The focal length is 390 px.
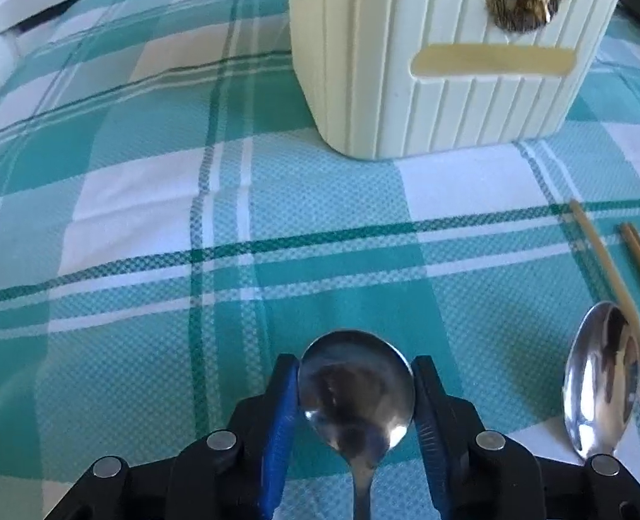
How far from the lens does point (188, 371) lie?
13.8 centimetres

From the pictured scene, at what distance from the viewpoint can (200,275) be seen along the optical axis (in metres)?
0.160

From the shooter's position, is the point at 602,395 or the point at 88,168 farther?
the point at 88,168

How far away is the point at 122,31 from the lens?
310mm

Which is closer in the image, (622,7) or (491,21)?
(491,21)

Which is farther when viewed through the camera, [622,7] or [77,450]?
[622,7]

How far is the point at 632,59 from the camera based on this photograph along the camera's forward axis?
0.281m

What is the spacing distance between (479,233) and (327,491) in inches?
4.94

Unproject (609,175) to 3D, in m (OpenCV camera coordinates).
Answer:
(0.175, -0.053, 0.186)

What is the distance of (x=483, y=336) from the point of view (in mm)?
141

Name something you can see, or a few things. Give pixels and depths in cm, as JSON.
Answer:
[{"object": "steel spoon", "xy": [356, 399], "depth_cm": 9.9}, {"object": "cream utensil holder", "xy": [444, 39], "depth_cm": 13.4}]

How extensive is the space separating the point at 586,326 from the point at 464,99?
0.115 metres

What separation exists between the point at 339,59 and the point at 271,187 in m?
0.068

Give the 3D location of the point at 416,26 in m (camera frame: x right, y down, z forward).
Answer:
(0.035, -0.090, 0.127)

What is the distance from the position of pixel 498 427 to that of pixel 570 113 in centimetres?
21.9

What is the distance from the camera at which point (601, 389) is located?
10.9 centimetres

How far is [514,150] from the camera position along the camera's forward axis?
0.194 m

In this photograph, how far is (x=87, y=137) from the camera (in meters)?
0.217
